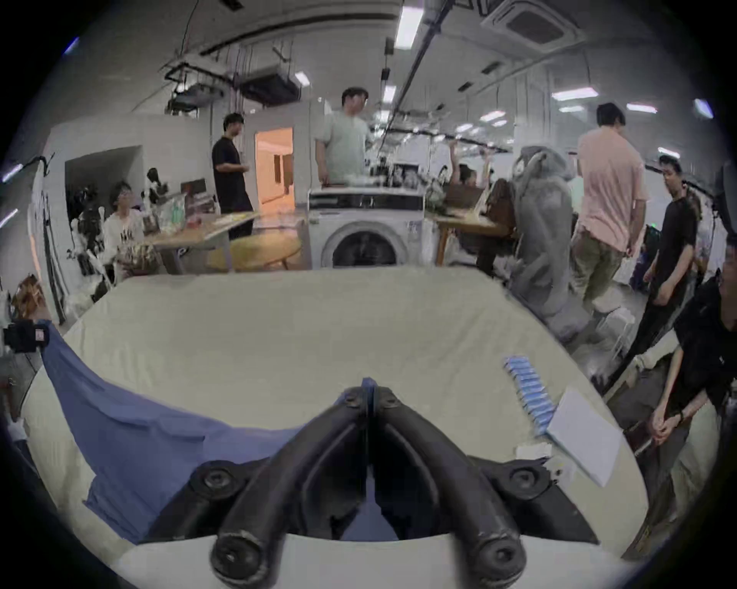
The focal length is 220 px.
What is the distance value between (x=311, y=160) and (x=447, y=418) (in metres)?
6.13

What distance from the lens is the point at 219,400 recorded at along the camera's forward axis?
322 mm

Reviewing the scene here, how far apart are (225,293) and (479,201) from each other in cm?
162.5

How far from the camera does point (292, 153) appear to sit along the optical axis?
4.85 m

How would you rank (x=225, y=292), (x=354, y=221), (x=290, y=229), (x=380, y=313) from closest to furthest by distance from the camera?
(x=380, y=313) < (x=225, y=292) < (x=354, y=221) < (x=290, y=229)

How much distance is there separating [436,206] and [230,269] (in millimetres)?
1239

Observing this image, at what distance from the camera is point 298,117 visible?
4.22m

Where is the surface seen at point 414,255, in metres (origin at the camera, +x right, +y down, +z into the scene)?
(0.251, -0.215, 1.153)

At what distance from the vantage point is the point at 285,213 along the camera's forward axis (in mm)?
5112

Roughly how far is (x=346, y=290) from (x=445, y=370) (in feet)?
1.33

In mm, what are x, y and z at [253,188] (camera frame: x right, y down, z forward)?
(-3197, -2952, 5079)

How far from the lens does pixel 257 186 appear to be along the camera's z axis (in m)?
5.19

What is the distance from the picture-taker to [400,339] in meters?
0.50

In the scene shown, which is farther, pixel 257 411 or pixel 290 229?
pixel 290 229

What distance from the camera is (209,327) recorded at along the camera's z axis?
0.51 meters

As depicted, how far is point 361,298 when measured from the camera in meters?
0.66

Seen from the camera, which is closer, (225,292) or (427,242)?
(225,292)

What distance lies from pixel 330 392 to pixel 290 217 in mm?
4950

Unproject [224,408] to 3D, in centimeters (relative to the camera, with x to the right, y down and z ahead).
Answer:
(-26.5, 20.9, 31.0)

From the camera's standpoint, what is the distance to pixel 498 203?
984 mm

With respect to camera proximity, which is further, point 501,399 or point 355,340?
point 355,340

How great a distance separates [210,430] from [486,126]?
28.466 feet

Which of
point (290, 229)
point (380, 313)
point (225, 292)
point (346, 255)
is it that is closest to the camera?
point (380, 313)
